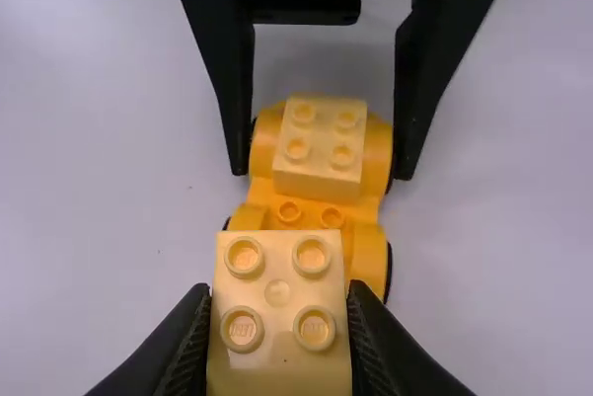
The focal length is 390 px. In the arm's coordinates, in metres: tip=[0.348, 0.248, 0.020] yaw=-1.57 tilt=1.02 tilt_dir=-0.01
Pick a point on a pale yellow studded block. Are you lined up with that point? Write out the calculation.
Pale yellow studded block: at (278, 337)
Spot straight below the gripper: (281, 305)
Error right in the image ~ -0.001 m
Error up in the image ~ -0.008 m
Image right, in the arm's axes = (cos(yaw), sin(yaw)) = (cos(-1.57), sin(-1.57)) = (0.001, -1.000)
Image up, in the arm's axes = (-sin(yaw), cos(yaw)) = (1.000, 0.001)
Move = error right * image right + error up * image up = -0.001 * (0.001, -1.000) + (-0.008) * (1.000, 0.001) = (-0.008, 0.001) m
New position = tip + move = (0.348, 0.248) + (-0.008, 0.001) = (0.340, 0.249) m
Length of the move = sqrt((-0.008)**2 + 0.001**2) = 0.008 m
Lined up (within 0.02 m)? 0.008 < 0.02, so yes
